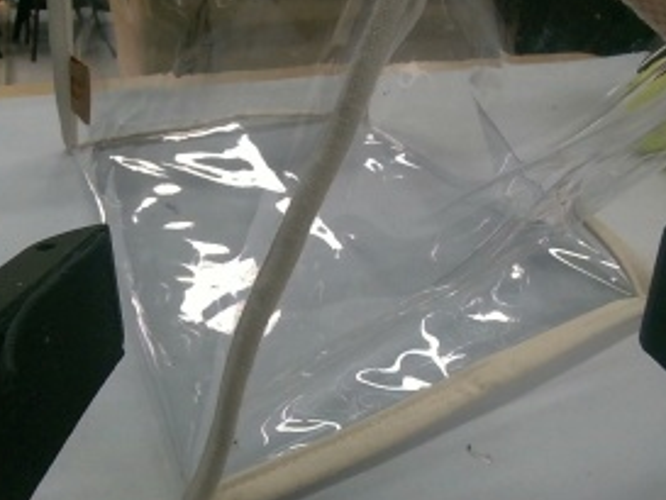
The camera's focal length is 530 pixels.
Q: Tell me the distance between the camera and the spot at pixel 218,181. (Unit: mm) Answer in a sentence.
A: The photo places the spot at pixel 218,181 at a depth of 288 mm.
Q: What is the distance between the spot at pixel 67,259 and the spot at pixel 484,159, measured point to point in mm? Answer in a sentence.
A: The segment joining the spot at pixel 67,259 and the spot at pixel 484,159 has a length of 321 mm.
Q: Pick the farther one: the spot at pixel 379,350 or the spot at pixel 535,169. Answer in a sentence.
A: Between the spot at pixel 535,169 and the spot at pixel 379,350, the one that lies farther from the camera is the spot at pixel 535,169.
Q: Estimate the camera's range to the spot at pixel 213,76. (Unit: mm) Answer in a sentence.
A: The spot at pixel 213,76 appears at a camera distance of 403 mm.
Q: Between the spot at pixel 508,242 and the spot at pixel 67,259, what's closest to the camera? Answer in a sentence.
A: Comparing how far the spot at pixel 508,242 and the spot at pixel 67,259 are from the camera, the nearer is the spot at pixel 67,259.
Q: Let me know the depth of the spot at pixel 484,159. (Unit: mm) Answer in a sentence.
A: Relative to the camera, the spot at pixel 484,159 sits at a depth of 357 mm.
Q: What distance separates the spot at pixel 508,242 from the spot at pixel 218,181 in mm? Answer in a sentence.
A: The spot at pixel 508,242 and the spot at pixel 218,181 are 156 mm apart.
